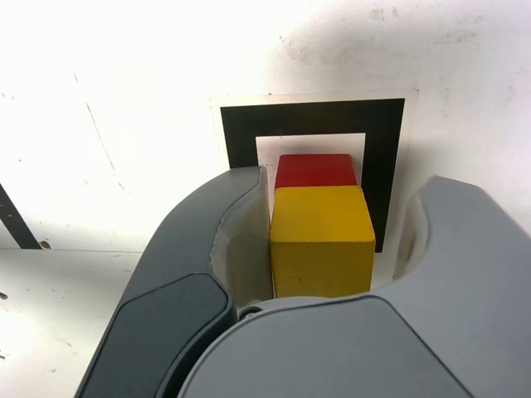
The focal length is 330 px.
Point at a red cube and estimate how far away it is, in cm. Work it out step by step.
Position in the image: (315, 170)
Endpoints: (277, 171), (353, 168)
Size in pixels = sqrt((353 - 277)^2 + (171 - 168)^2) = 76 px
Real size: about 4.0 cm
Distance = focal length * real size / size in pixels = 330 * 4.0 / 76 = 17.4 cm
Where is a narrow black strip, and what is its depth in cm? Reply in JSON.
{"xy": [15, 225], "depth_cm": 25.2}
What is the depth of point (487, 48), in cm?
14.8
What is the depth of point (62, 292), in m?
0.294
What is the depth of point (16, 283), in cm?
29.4
